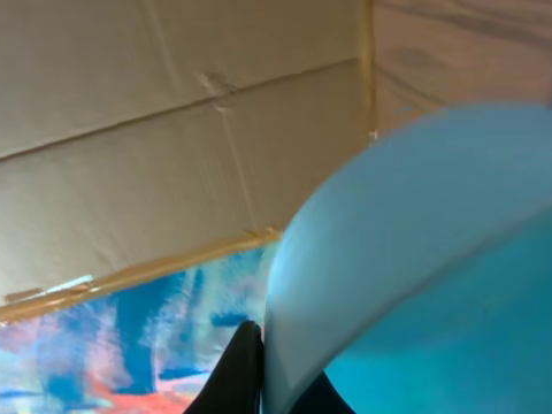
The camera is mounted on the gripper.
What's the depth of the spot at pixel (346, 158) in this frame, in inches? Its depth is about 19.5 inches.
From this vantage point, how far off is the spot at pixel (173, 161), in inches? Close to 17.3 inches.
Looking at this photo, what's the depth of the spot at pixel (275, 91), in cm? Depth: 42.4 centimetres.
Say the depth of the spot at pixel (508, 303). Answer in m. The depth is 0.124 metres.
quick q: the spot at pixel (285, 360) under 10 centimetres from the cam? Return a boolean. true
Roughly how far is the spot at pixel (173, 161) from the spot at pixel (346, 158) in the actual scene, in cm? About 22.3 centimetres, straight-line.
